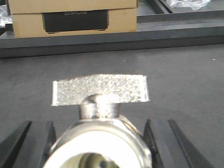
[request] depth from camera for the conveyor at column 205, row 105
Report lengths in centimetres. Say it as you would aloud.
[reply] seventy-three centimetres
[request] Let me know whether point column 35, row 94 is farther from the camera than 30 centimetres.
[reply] yes
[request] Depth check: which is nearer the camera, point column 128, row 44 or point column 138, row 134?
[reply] point column 138, row 134
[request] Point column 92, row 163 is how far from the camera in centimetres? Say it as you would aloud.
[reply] twelve centimetres
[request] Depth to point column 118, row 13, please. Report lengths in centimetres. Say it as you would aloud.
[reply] ninety-six centimetres
